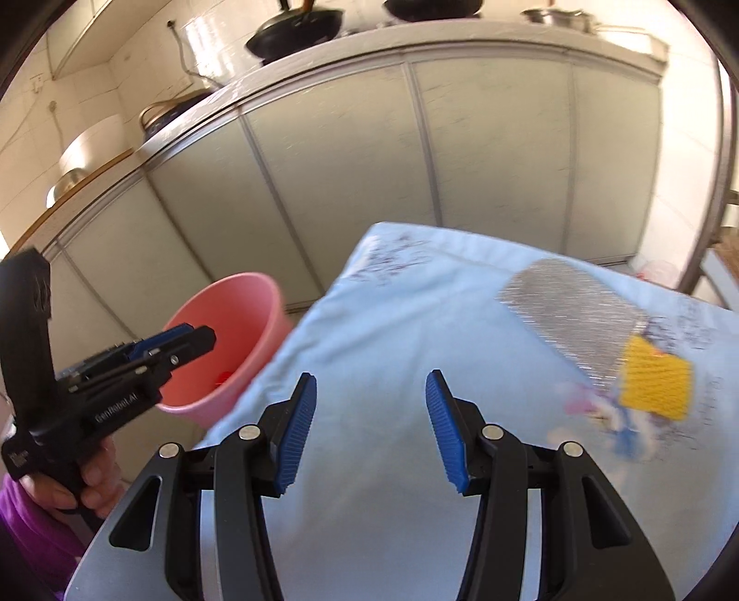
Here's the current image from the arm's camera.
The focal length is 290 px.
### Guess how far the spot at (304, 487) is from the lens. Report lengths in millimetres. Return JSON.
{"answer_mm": 172}

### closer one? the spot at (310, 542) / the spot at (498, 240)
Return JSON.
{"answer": "spot at (310, 542)"}

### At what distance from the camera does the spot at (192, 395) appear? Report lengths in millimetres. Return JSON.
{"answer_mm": 353}

